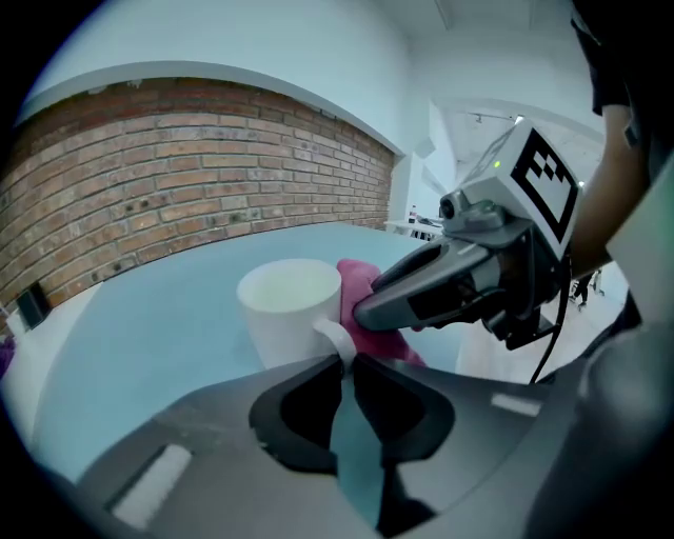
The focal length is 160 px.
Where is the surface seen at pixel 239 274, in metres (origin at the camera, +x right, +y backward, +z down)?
(-0.222, -0.319, 0.001)

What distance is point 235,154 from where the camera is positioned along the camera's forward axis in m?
0.473

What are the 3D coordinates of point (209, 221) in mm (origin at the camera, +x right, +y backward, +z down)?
(-507, -499, -204)

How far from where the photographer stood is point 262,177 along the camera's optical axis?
595 millimetres

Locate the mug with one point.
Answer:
[286, 306]

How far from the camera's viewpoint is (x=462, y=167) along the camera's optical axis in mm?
3434

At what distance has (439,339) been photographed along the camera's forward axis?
0.596 ft

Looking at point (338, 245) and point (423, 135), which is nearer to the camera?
point (338, 245)

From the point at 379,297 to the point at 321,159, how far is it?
0.948 meters

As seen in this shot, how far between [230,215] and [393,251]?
2.124 feet

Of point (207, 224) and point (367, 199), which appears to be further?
point (367, 199)

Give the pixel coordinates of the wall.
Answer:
[159, 180]

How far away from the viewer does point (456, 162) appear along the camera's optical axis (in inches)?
134.97

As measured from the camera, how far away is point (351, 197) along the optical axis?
1.066 metres

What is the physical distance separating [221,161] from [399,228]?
1.401 meters

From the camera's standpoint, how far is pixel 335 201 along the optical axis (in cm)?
96.9

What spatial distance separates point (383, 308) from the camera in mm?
107

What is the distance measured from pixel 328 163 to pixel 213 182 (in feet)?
2.049

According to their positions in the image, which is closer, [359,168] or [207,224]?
[207,224]
